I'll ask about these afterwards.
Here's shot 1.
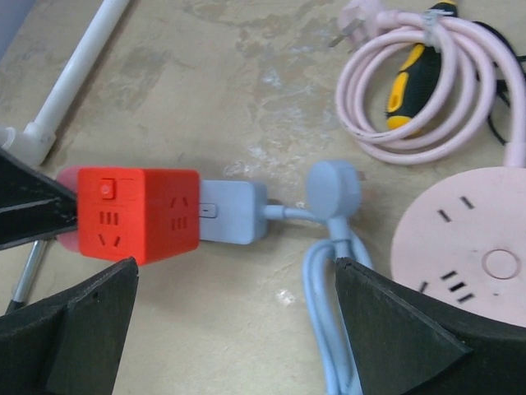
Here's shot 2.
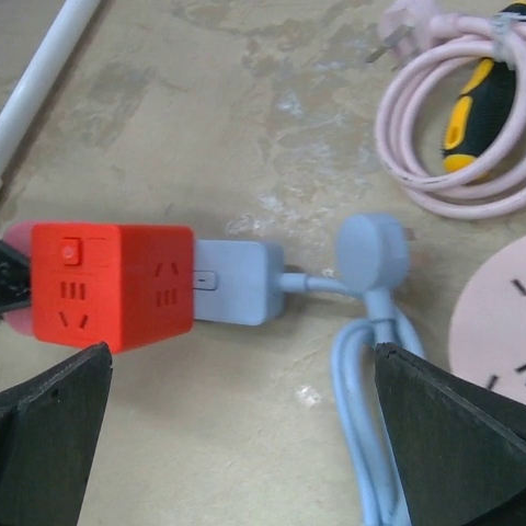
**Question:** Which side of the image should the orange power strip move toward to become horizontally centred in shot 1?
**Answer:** Right

